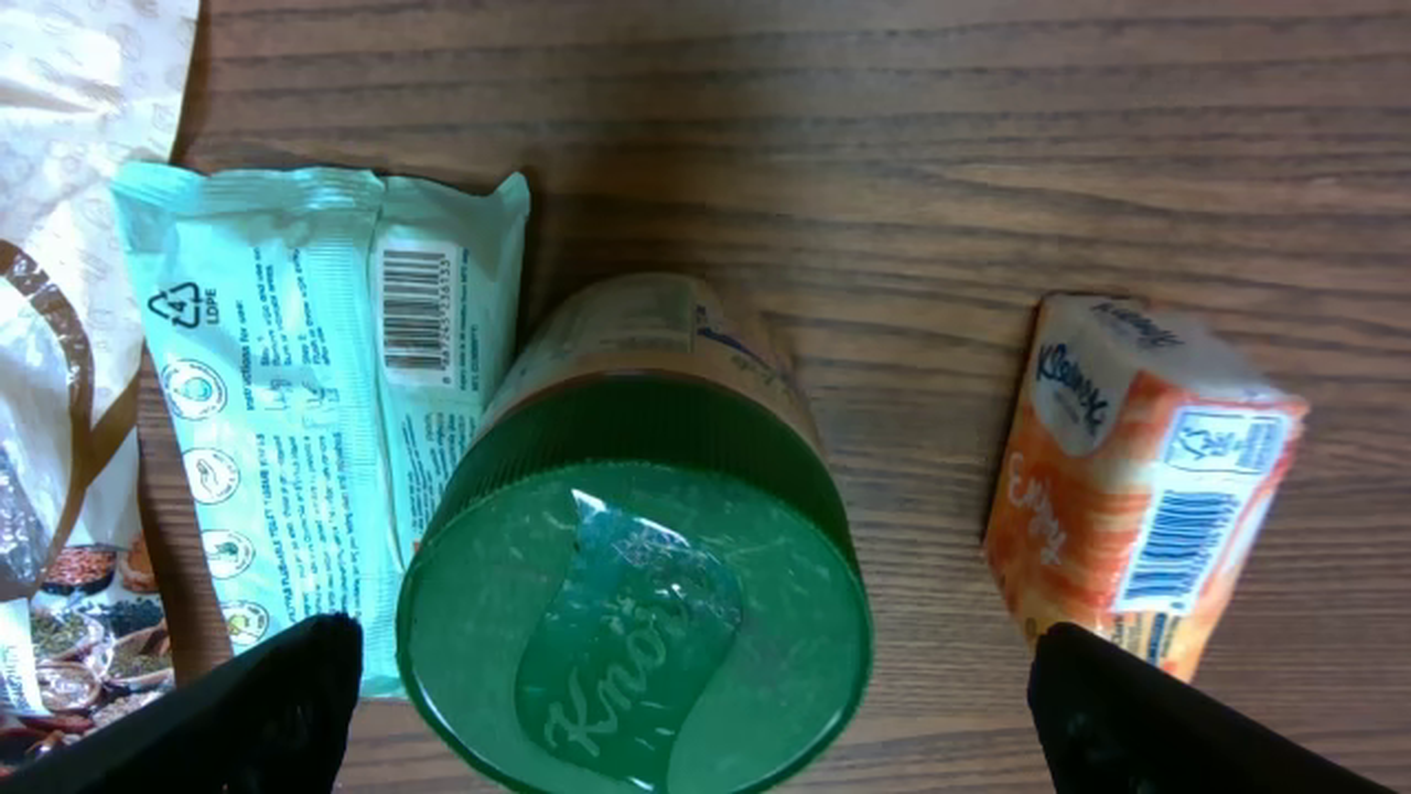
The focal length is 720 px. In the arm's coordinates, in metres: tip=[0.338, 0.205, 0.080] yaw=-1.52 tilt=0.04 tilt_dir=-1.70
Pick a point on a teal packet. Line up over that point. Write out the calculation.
Teal packet: at (448, 245)
Going straight down, the gripper lands at: (697, 644)
Gap right in the image ≈ -0.047 m
Gap up in the image ≈ 0.038 m
Image right, in the arm's axes = (cos(yaw), sin(yaw)) = (cos(-1.52), sin(-1.52)) = (0.051, -0.999)
Image up, in the arm's axes = (-sin(yaw), cos(yaw)) = (0.999, 0.051)
Move = gap right × image right + gap up × image up = -0.047 × (0.051, -0.999) + 0.038 × (0.999, 0.051) = (0.036, 0.049) m
New position = tip + move = (0.338, 0.205) + (0.036, 0.049) = (0.374, 0.254) m
Length of the move = √(0.036² + 0.049²) = 0.061 m
Lined up before the move (within 0.02 m)? 0.061 ≥ 0.02, so no
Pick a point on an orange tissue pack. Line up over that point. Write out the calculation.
Orange tissue pack: at (1154, 433)
Going straight down, the gripper lands at: (697, 644)
Gap right in the image ≈ 0.080 m
Gap up in the image ≈ 0.014 m
Image right, in the arm's axes = (cos(yaw), sin(yaw)) = (cos(-1.52), sin(-1.52)) = (0.051, -0.999)
Image up, in the arm's axes = (-sin(yaw), cos(yaw)) = (0.999, 0.051)
Move = gap right × image right + gap up × image up = 0.080 × (0.051, -0.999) + 0.014 × (0.999, 0.051) = (0.018, -0.079) m
New position = tip + move = (0.338, 0.205) + (0.018, -0.079) = (0.356, 0.126) m
Length of the move = √(0.018² + (-0.079)²) = 0.081 m
Lined up before the move (within 0.02 m)? 0.081 ≥ 0.02, so no
